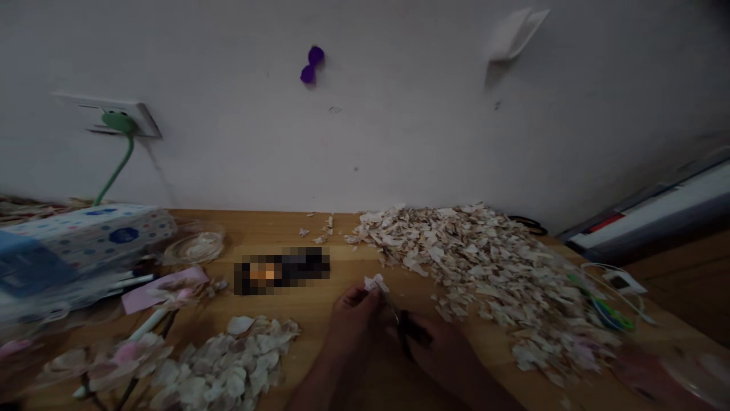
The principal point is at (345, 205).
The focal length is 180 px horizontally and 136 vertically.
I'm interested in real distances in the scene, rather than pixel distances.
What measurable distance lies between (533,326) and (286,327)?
42.0 cm

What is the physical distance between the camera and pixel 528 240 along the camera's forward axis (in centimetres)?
46.1

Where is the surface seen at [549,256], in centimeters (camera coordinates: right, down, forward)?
(47.4, 15.7, 42.1)

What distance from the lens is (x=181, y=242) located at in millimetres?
375

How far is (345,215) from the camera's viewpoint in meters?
0.54

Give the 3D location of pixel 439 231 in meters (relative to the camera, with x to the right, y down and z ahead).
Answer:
(0.246, 0.091, 0.478)

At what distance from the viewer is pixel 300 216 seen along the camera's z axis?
1.718ft

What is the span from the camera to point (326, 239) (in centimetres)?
44.7

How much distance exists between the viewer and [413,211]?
21.94 inches

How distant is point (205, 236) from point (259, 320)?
24.9 cm

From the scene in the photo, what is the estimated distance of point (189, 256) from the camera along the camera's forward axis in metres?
0.36

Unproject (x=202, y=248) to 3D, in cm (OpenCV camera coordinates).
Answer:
(-29.8, 12.0, 37.6)

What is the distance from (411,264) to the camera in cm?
40.3

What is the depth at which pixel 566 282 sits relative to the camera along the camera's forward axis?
39.2 cm
